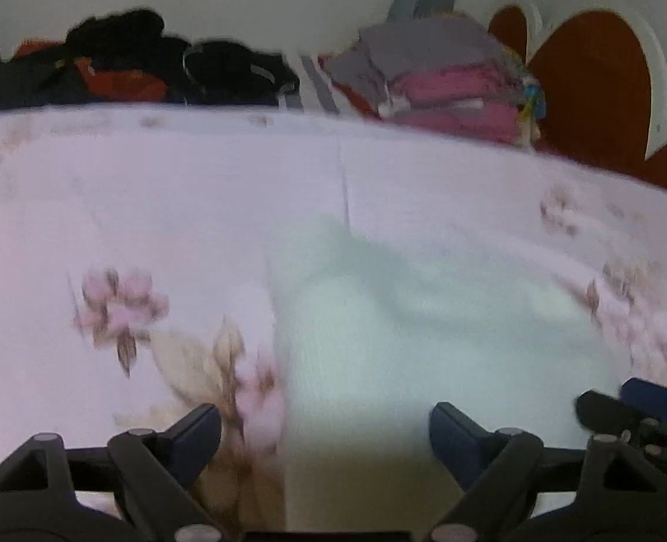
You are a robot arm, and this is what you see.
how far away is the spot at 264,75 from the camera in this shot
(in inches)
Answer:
44.0 in
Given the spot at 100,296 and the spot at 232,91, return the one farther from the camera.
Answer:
the spot at 232,91
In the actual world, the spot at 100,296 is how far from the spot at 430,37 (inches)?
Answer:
59.5 in
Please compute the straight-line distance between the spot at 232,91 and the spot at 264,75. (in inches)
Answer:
4.9 in
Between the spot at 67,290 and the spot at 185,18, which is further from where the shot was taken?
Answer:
the spot at 185,18
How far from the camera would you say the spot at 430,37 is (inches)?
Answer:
53.8 in
